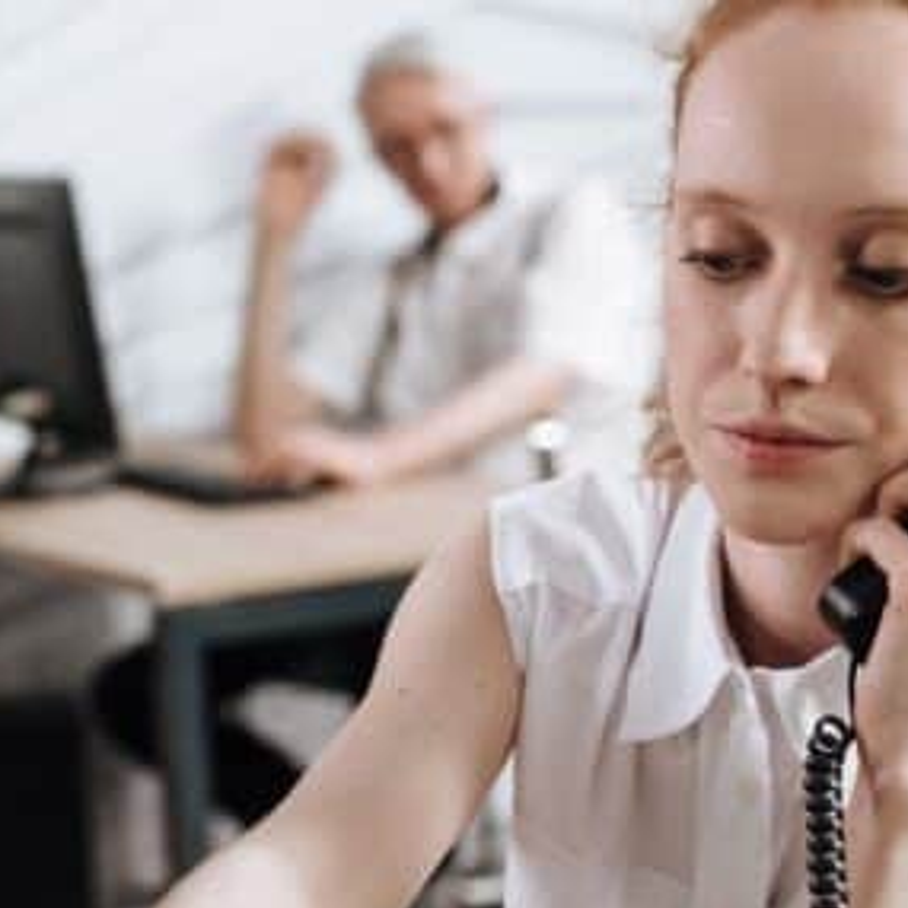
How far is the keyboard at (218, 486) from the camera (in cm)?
288.5
